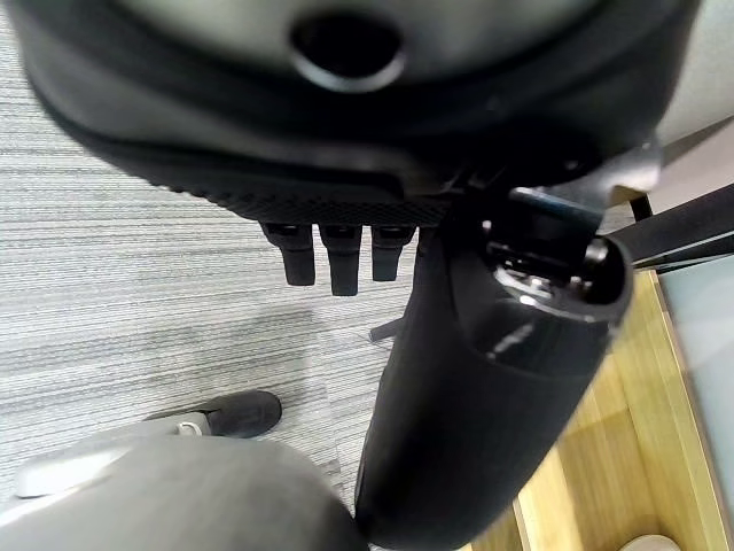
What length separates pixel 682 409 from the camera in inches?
15.17

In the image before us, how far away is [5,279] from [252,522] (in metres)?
0.59

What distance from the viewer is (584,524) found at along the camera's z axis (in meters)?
0.38

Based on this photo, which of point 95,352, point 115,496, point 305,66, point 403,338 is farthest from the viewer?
point 95,352

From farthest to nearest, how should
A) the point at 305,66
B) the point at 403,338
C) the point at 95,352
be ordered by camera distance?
the point at 95,352 → the point at 403,338 → the point at 305,66

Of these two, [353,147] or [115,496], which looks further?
[115,496]

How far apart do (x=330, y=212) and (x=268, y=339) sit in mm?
499

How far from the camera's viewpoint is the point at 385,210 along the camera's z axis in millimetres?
73

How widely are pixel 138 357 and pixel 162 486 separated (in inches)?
17.91

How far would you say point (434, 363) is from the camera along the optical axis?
61 mm

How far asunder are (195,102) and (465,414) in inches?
2.44

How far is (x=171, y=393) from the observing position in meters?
0.49

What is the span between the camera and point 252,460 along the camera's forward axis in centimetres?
15.7

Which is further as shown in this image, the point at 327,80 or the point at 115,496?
the point at 115,496

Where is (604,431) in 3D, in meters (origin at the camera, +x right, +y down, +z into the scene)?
(0.253, 0.162, 0.400)

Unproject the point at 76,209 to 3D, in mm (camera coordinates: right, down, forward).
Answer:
(-432, -112, 486)

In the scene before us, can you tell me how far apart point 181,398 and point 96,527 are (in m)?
0.46

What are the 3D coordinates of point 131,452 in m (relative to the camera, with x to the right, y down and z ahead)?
(-0.125, 0.081, 0.171)

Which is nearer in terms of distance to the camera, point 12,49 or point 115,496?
point 115,496

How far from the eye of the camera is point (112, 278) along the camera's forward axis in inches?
19.28

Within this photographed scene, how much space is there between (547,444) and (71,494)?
0.553ft

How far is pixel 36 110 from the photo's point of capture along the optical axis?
19.01 inches

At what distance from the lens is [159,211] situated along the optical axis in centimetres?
51.6
